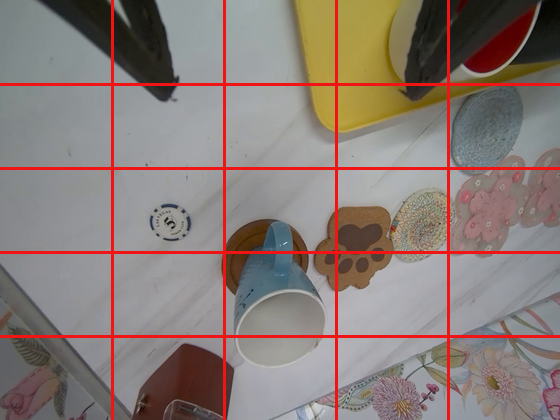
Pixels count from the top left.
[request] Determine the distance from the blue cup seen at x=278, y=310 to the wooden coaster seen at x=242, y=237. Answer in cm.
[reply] 8.7
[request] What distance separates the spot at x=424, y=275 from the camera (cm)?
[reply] 36.7
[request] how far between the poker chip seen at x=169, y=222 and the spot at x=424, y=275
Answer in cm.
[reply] 38.1
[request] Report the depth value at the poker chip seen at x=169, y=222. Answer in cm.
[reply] 26.4
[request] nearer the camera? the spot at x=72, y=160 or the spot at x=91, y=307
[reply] spot at x=72, y=160
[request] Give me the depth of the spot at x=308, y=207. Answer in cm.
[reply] 29.1
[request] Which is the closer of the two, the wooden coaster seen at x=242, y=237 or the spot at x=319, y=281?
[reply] wooden coaster seen at x=242, y=237
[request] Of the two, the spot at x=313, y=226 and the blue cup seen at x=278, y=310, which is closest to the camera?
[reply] blue cup seen at x=278, y=310
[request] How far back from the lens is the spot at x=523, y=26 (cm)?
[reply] 18.8
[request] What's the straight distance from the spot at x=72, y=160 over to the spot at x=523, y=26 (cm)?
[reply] 40.5
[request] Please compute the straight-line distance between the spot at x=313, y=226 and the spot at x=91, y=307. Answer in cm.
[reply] 27.5
